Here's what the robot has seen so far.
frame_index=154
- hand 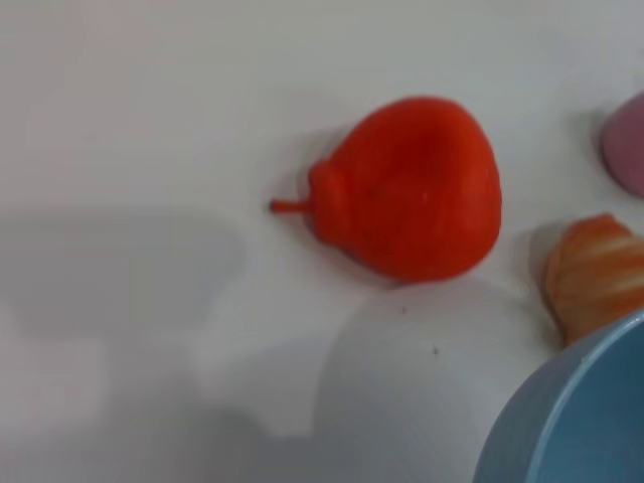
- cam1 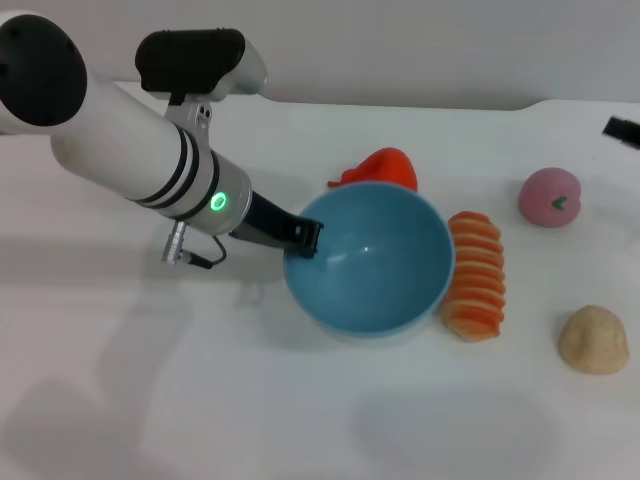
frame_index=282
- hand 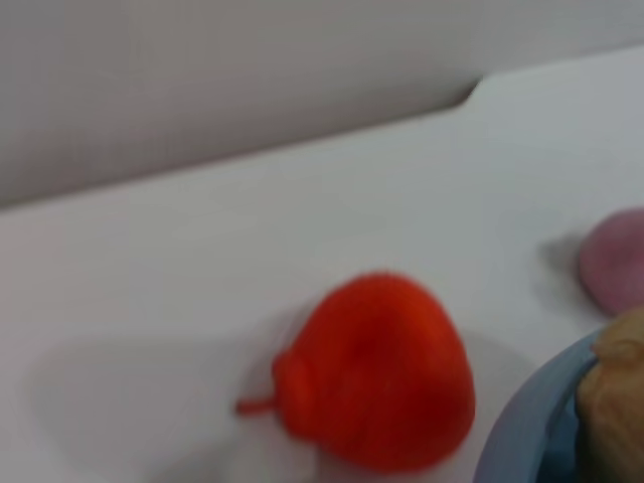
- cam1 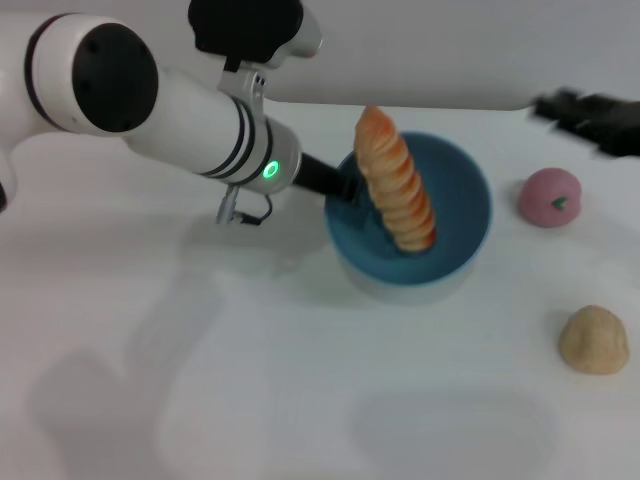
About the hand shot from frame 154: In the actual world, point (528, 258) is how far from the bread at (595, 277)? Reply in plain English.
The vector from point (528, 258) to the bread at (595, 277) has a length of 0.041 meters.
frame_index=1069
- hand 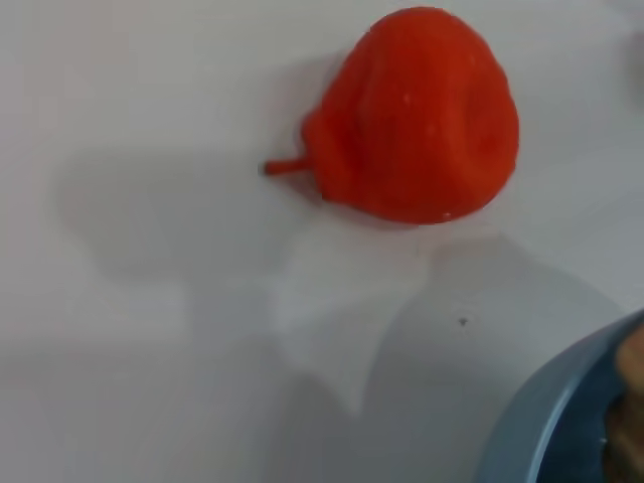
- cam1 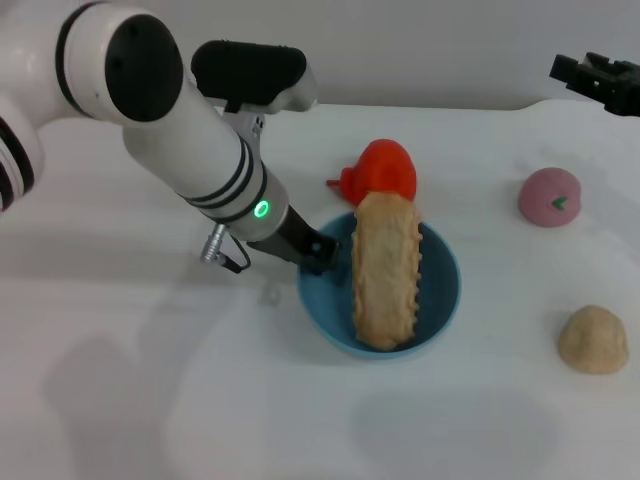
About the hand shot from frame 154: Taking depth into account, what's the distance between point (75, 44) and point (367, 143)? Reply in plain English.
The straight-line distance between point (75, 44) and point (367, 143) is 0.147 meters.
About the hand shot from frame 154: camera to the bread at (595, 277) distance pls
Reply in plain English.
The bread at (595, 277) has a depth from the camera of 0.297 meters.
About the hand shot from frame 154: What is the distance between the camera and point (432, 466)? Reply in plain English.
Point (432, 466) is at a depth of 0.266 meters.
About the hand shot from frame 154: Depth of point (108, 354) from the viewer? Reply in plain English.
Point (108, 354) has a depth from the camera of 0.241 meters.
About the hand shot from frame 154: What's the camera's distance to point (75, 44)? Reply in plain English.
The estimated depth of point (75, 44) from the camera is 0.293 meters.
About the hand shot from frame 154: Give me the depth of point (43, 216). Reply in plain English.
Point (43, 216) appears at a camera distance of 0.255 meters.
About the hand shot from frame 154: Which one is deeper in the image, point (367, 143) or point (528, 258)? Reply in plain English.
Of point (528, 258) and point (367, 143), the more remote from the camera is point (528, 258).
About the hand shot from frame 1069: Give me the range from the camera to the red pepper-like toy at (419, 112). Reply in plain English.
The distance between the camera and the red pepper-like toy at (419, 112) comes out to 0.217 meters.
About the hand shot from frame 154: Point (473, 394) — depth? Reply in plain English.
The camera sees point (473, 394) at a depth of 0.287 meters.
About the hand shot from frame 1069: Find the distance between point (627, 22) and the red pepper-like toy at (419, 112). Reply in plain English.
The distance of point (627, 22) from the red pepper-like toy at (419, 112) is about 0.200 meters.
